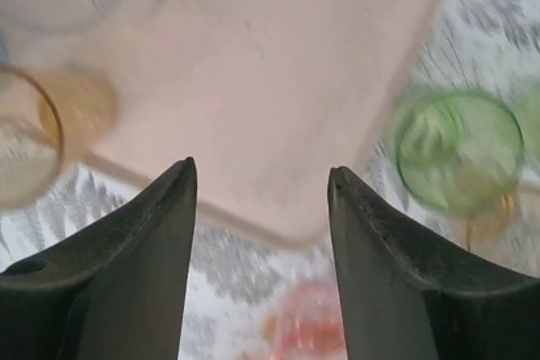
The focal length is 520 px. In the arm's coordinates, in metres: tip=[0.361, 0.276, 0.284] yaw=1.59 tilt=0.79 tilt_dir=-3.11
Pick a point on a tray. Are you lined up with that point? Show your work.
Tray: pixel (279, 32)
Spot straight below the gripper: (271, 106)
Offset right in the picture: about 0.006 m
Offset up in the picture: about 0.060 m
Picture right, in the arm's axes = (cos(yaw), sin(yaw)) = (cos(1.59), sin(1.59)) = (-0.019, 1.000)
Picture up, in the arm's axes = (-sin(yaw), cos(yaw)) = (-1.000, -0.019)
Move = offset right * picture right + offset up * picture up = 0.006 * (-0.019, 1.000) + 0.060 * (-1.000, -0.019) = (-0.060, 0.005) m
Target = tip + move = (0.361, 0.276) + (-0.060, 0.005) = (0.301, 0.281) m
Distance to move = sqrt((-0.060)^2 + 0.005^2) = 0.060 m
Lined up (within 0.02 m)? 0.060 >= 0.02, so no
